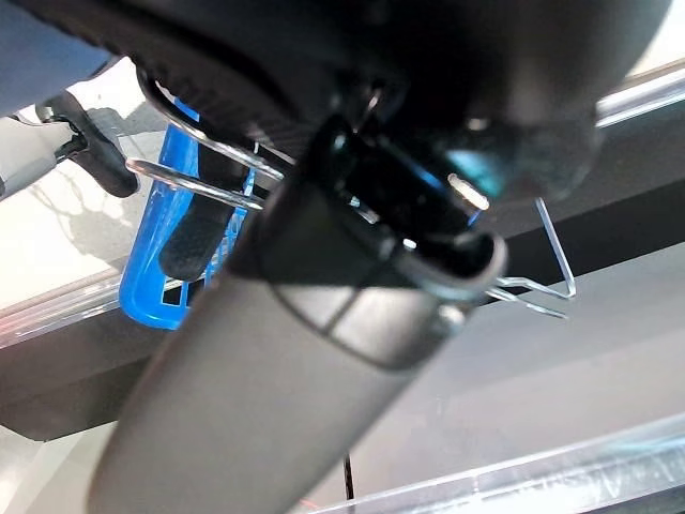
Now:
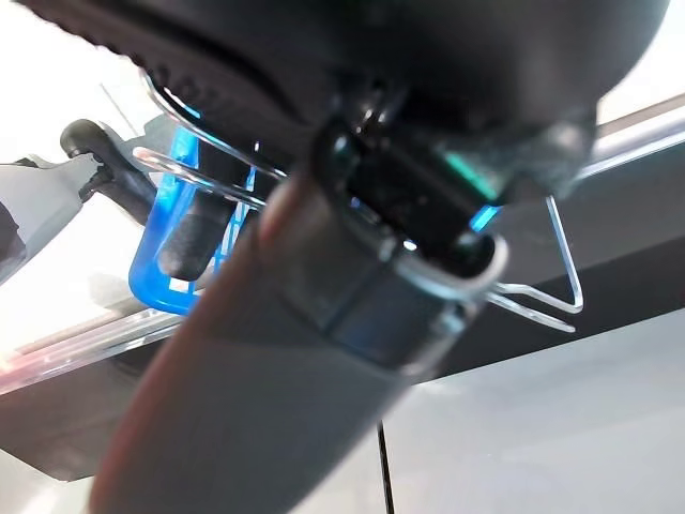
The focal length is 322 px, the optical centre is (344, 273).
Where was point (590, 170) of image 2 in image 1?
hidden
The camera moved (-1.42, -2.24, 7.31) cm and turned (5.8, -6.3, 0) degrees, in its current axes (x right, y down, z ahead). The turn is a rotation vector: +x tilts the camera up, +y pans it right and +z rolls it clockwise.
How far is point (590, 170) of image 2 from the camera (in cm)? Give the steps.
Match in image 1: hidden, so can't triangulate
Depth by eye ≈ 36.5 cm
